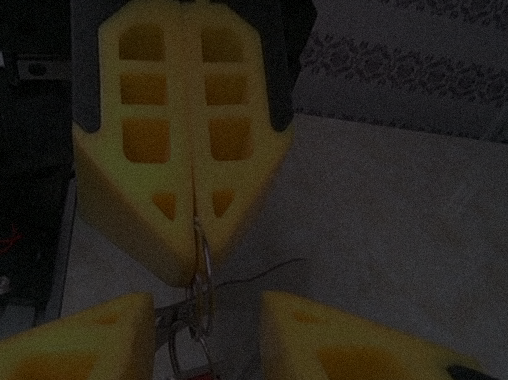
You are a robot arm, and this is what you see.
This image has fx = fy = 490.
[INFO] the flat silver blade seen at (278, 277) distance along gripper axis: 28.9 cm
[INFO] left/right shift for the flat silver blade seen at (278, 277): 7.0 cm to the right
